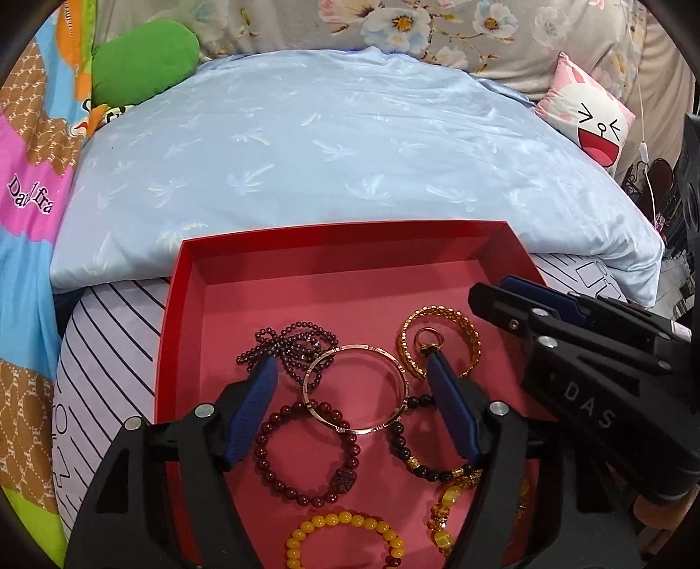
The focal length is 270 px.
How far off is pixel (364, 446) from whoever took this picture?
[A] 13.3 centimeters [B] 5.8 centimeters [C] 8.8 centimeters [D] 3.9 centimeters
A
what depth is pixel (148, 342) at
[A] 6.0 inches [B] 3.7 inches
A
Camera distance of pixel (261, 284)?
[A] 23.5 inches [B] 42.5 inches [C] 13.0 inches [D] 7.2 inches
D
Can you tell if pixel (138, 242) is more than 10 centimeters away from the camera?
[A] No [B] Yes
B
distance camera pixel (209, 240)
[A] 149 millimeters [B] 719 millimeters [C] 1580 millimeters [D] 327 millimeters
A
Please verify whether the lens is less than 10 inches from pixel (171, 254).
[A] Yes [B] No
A
